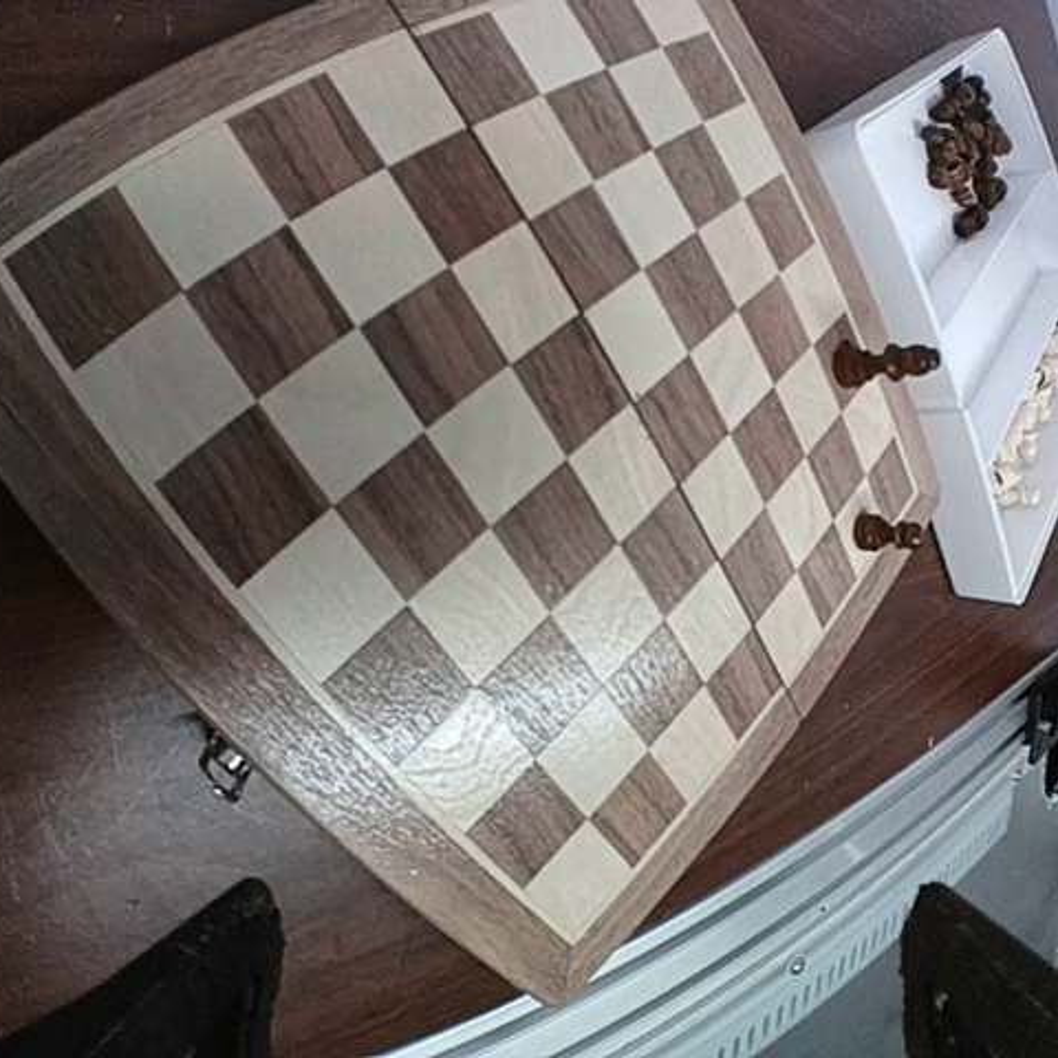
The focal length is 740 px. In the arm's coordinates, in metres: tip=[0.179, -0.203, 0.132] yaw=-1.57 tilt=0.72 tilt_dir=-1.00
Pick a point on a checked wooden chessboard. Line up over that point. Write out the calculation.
Checked wooden chessboard: at (393, 347)
Spot straight below the gripper: (355, 745)
Gap right in the image ≈ 0.011 m
Gap up in the image ≈ 0.097 m
Image right, in the arm's axes = (cos(yaw), sin(yaw)) = (cos(-1.57), sin(-1.57)) = (0.001, -1.000)
Image up, in the arm's axes = (-sin(yaw), cos(yaw)) = (1.000, 0.001)
Move = gap right × image right + gap up × image up = 0.011 × (0.001, -1.000) + 0.097 × (1.000, 0.001) = (0.097, -0.011) m
Target = tip + move = (0.179, -0.203) + (0.097, -0.011) = (0.276, -0.214) m
Length of the move = √(0.097² + (-0.011)²) = 0.098 m
Lined up before the move (within 0.02 m)? 0.098 ≥ 0.02, so no
